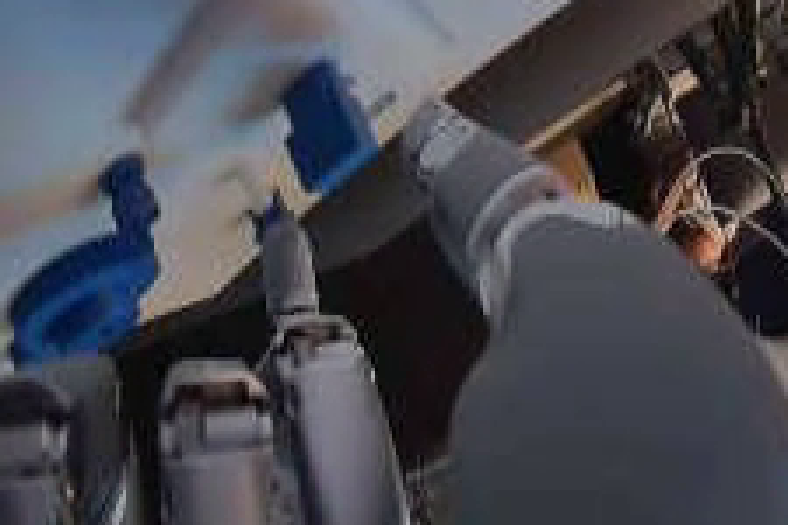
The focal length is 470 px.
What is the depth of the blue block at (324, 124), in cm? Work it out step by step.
Physical size ≈ 2.3 cm
Opposite edges: (288, 143), (364, 105)
Apparent size = sqrt((364 - 288)^2 + (143 - 105)^2) = 85 px
Depth = focal length * physical size / apparent size = 470 * 2.3 / 85 = 12.7 cm
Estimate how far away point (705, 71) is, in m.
0.58
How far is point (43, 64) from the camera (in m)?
0.07
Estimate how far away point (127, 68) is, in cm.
8.8
